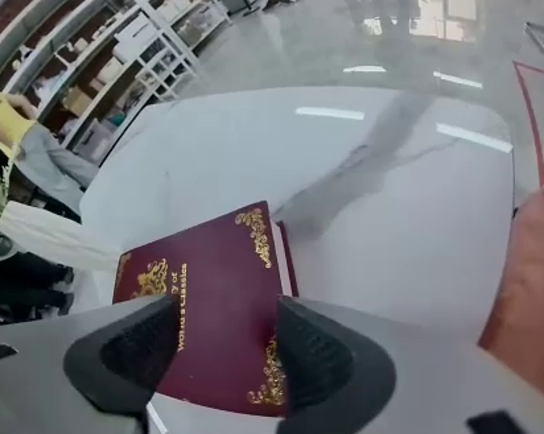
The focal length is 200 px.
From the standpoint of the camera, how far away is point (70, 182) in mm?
1035

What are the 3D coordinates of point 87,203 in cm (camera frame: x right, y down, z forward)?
(-63.5, -3.2, 50.2)

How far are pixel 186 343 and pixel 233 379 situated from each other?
1.96 inches

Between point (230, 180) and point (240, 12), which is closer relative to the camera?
point (230, 180)

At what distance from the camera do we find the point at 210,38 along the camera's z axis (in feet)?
7.269

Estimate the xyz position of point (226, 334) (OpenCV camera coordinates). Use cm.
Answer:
(-3.1, 9.1, 13.9)

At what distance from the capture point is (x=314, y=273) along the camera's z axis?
6.98 inches

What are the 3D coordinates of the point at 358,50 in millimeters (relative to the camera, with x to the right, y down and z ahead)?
(562, -938, 928)

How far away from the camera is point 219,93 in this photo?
1.327 meters

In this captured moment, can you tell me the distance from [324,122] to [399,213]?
0.143 m

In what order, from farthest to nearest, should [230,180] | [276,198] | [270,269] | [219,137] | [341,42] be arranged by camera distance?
[341,42]
[219,137]
[230,180]
[276,198]
[270,269]

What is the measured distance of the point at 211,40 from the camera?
215.6 cm

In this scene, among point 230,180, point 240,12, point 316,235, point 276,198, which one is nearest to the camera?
point 316,235

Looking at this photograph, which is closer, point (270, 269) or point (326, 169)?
point (270, 269)

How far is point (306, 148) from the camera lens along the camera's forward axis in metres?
0.235

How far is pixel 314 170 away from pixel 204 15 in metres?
3.220

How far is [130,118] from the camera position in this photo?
172.6cm

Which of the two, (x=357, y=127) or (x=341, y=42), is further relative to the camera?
(x=341, y=42)

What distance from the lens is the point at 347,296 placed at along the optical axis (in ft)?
0.525

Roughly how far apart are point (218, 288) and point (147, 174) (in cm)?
35.8

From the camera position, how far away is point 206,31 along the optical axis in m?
1.923

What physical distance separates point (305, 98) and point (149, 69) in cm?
201.5

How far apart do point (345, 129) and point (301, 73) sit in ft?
3.667
